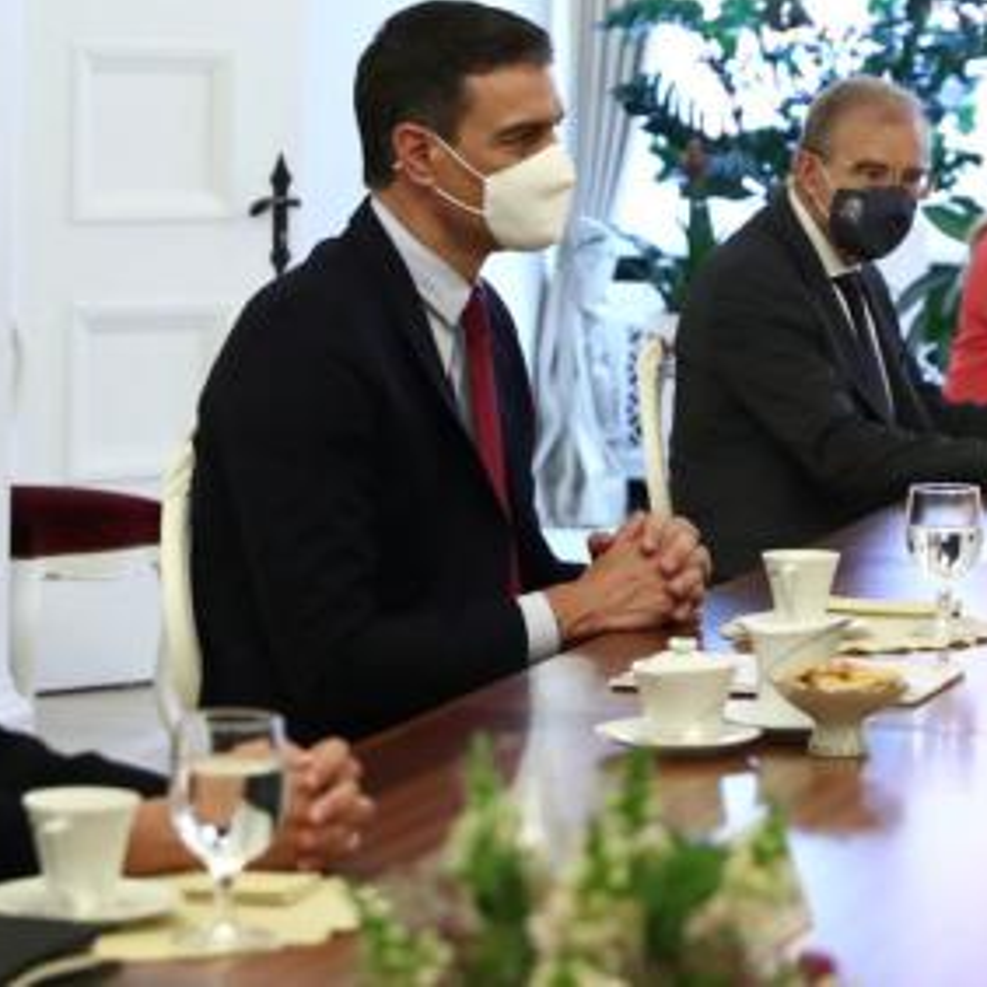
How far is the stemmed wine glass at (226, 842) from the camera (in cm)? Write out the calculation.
Opposite edges: (227, 708), (227, 950)
Real size ≈ 14.6 cm
Apparent size = 950 - 708 = 242 px
Focal length ≈ 3360 px
Distance from the camera = focal length × real size / apparent size = 3360 × 14.6 / 242 = 202.7 cm
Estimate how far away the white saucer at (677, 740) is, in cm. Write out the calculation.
Opposite edges: (595, 730), (761, 738)
Real size ≈ 13.7 cm
Apparent size = √((761 - 595)² + (738 - 730)²) = 166 px
Distance from the camera = focal length × real size / apparent size = 3360 × 13.7 / 166 = 277.3 cm
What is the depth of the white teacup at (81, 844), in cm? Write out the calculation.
Opposite edges: (81, 786), (81, 917)
Real size ≈ 8.5 cm
Apparent size = 917 - 786 = 131 px
Distance from the camera = focal length × real size / apparent size = 3360 × 8.5 / 131 = 218.0 cm
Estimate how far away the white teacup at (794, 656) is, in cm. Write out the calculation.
Opposite edges: (802, 618), (802, 726)
Real size ≈ 9.0 cm
Apparent size = 726 - 618 = 108 px
Distance from the camera = focal length × real size / apparent size = 3360 × 9.0 / 108 = 280.0 cm
